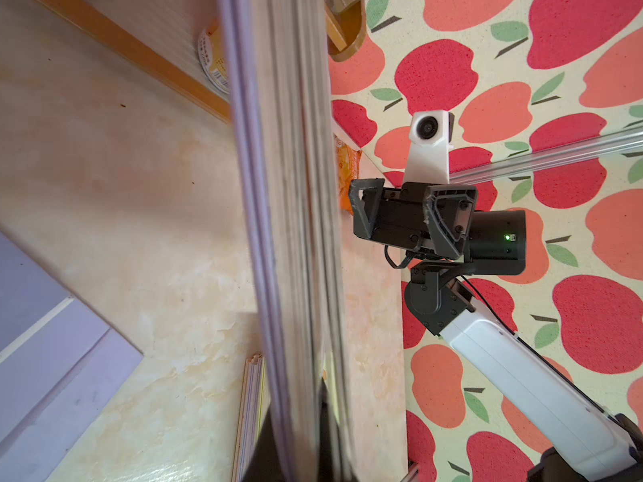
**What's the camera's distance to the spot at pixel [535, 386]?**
30.2 cm

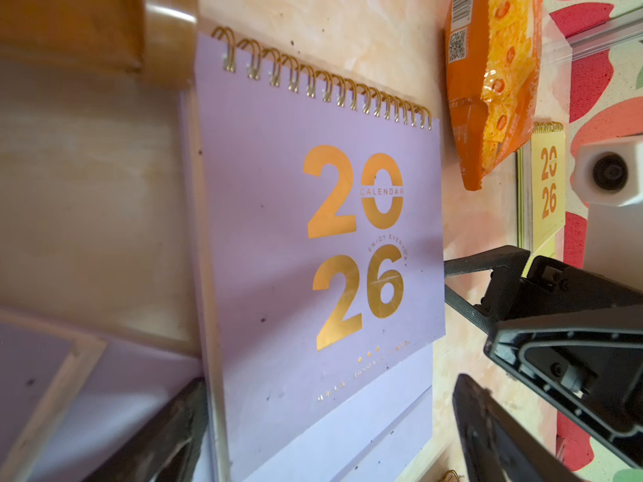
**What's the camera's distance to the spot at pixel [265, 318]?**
9.9 cm

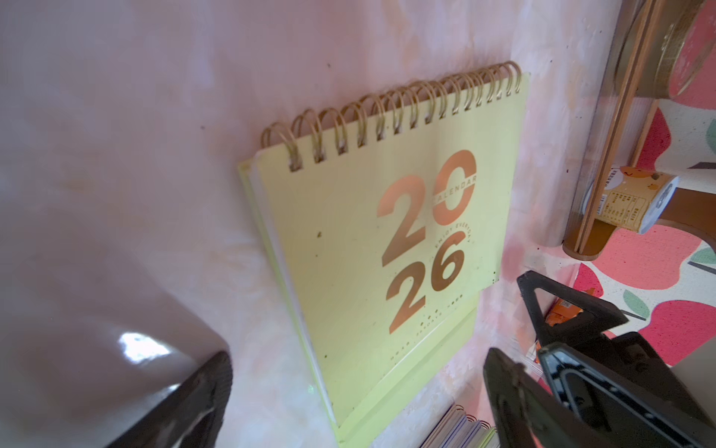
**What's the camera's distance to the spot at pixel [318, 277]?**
9.3 cm

